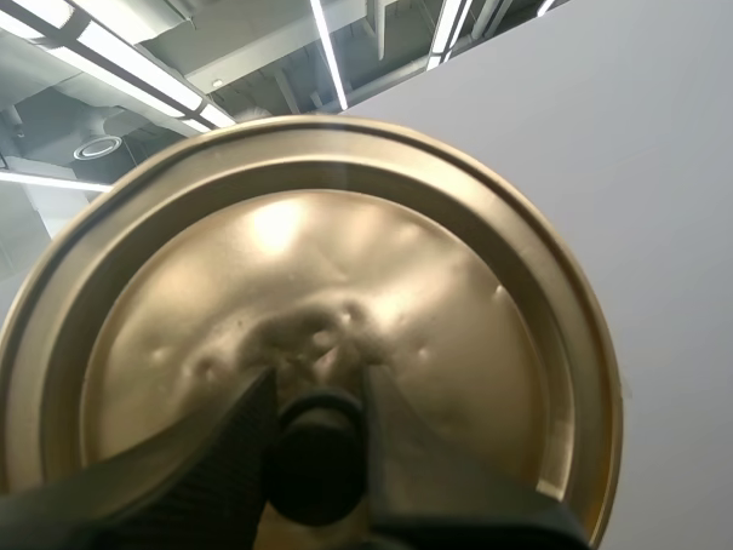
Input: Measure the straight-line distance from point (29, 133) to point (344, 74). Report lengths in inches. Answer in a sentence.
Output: distance from point (29, 133) to point (344, 74) is roughly 87.8 in
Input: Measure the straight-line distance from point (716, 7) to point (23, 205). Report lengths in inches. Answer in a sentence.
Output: distance from point (716, 7) to point (23, 205) is roughly 107.7 in
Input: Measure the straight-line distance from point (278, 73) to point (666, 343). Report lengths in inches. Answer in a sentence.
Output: distance from point (278, 73) to point (666, 343) is roughly 136.4 in
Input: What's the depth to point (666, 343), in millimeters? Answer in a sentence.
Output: Point (666, 343) has a depth from the camera of 433 mm.
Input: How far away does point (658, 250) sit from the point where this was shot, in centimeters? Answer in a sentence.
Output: The distance between the lens and point (658, 250) is 44.9 cm.
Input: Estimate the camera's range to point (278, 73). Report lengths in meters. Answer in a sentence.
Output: The range from the camera to point (278, 73) is 3.398 m.
